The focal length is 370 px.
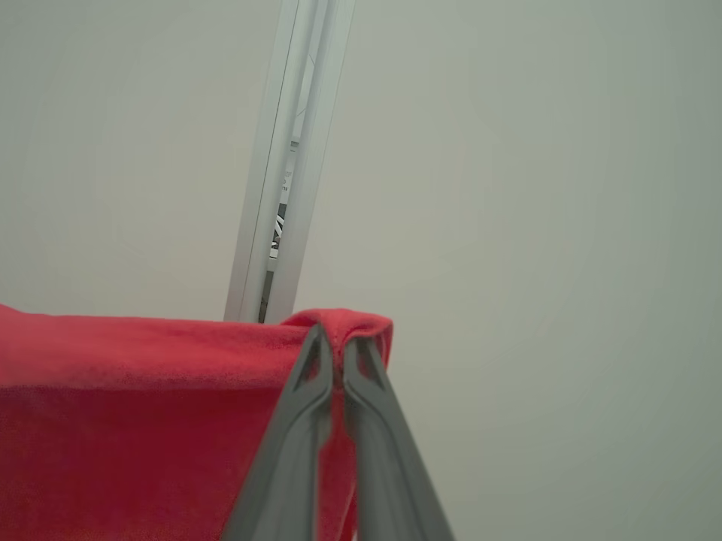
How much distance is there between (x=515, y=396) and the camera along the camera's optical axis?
376mm

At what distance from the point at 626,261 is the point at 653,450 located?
0.184m

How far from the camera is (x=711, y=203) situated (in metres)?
0.358

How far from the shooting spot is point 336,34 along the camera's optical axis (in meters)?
0.403

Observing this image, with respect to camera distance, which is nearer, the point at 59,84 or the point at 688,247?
the point at 688,247

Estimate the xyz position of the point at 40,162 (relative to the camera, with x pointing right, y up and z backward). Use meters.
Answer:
(-0.407, 0.139, -0.447)

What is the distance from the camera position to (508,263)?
1.256 feet

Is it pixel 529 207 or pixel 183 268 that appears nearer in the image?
pixel 529 207

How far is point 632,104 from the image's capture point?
1.215ft

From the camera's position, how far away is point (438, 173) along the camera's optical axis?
1.300 feet

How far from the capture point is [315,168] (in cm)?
41.3

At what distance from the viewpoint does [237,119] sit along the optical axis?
0.420 m

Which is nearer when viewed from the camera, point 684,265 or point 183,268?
point 684,265

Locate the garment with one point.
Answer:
(40, 406)

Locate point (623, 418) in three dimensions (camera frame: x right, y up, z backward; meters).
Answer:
(0.253, -0.143, -0.361)

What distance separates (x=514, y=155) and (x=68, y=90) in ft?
1.737

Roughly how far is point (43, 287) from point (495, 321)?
547 millimetres

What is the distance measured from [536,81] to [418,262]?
0.678 feet
